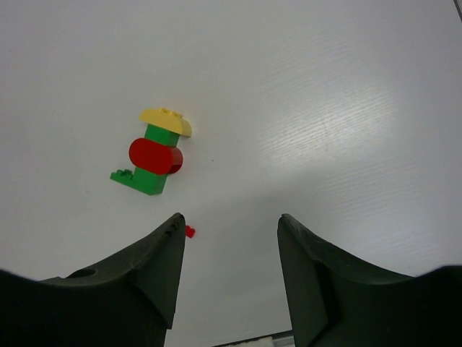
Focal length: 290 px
If the gripper's shell got scuffed by the green lego seen at (156, 134), which side, left or right in the camera's view, would the scuff most likely be on?
a. left
b. right
-> a
To push the yellow lego seen at (164, 118) away from the gripper, which side of it should your hand go on, right or left, as seen from the camera?
a. left
b. right
-> b
